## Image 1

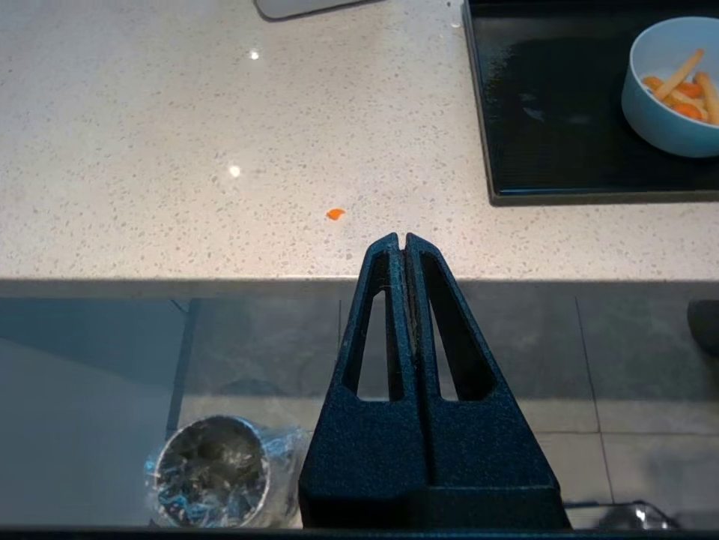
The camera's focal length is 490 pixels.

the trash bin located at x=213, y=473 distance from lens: 85.6 cm
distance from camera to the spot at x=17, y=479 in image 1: 58.9 cm
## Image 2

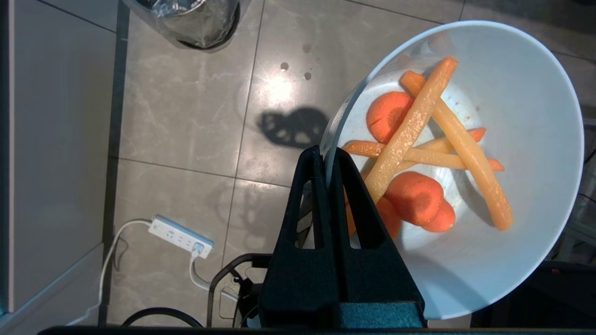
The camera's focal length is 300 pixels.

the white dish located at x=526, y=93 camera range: 13.5 cm
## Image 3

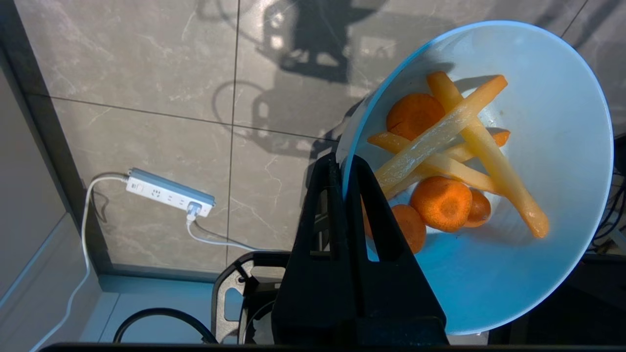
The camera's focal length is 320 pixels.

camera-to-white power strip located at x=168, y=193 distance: 79.4 cm
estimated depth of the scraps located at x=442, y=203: 15.6 cm
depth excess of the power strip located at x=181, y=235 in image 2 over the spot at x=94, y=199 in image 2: 16.3 cm
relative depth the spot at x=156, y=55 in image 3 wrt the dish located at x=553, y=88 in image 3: 45.9 cm
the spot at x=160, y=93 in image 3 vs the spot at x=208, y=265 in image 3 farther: the spot at x=208, y=265 in image 3
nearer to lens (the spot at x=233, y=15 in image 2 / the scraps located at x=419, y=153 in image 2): the scraps located at x=419, y=153 in image 2
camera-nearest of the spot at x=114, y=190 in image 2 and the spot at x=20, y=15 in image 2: the spot at x=20, y=15 in image 2
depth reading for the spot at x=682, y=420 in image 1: 107.4 cm
